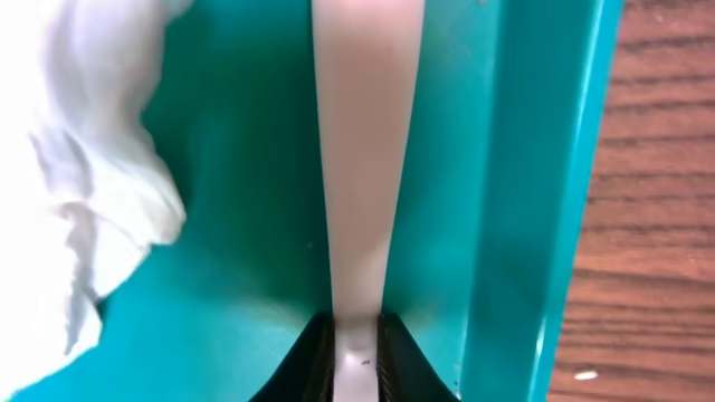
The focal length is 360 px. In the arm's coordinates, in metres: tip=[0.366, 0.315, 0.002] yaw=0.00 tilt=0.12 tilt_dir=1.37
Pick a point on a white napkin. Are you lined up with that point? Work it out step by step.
White napkin: pixel (91, 201)
Going straight down, the gripper lands at: (353, 329)
Gap right in the image ~ -0.053 m
Gap up in the image ~ 0.039 m
Image right, in the arm's axes = (cos(yaw), sin(yaw)) = (cos(0.00), sin(0.00)) = (1.000, 0.000)
Image up, in the arm's axes = (-sin(yaw), cos(yaw)) = (0.000, 1.000)
Move = gap right * image right + gap up * image up = -0.053 * (1.000, 0.000) + 0.039 * (0.000, 1.000) = (-0.053, 0.039) m
New position = tip + move = (0.366, 0.315) + (-0.053, 0.039) = (0.313, 0.354) m
Length of the move = sqrt((-0.053)**2 + 0.039**2) = 0.066 m
Lined up (within 0.02 m)? 0.066 >= 0.02, so no
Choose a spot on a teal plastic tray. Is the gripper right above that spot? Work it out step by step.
Teal plastic tray: pixel (212, 308)
Going straight down, the gripper lands at: (353, 329)
Gap right in the image ~ -0.037 m
Gap up in the image ~ 0.005 m
Image right, in the arm's axes = (cos(yaw), sin(yaw)) = (cos(0.00), sin(0.00)) = (1.000, 0.000)
Image up, in the arm's axes = (-sin(yaw), cos(yaw)) = (0.000, 1.000)
Move = gap right * image right + gap up * image up = -0.037 * (1.000, 0.000) + 0.005 * (0.000, 1.000) = (-0.037, 0.005) m
New position = tip + move = (0.366, 0.315) + (-0.037, 0.005) = (0.329, 0.320) m
Length of the move = sqrt((-0.037)**2 + 0.005**2) = 0.037 m
Lined up (within 0.02 m)? 0.037 >= 0.02, so no
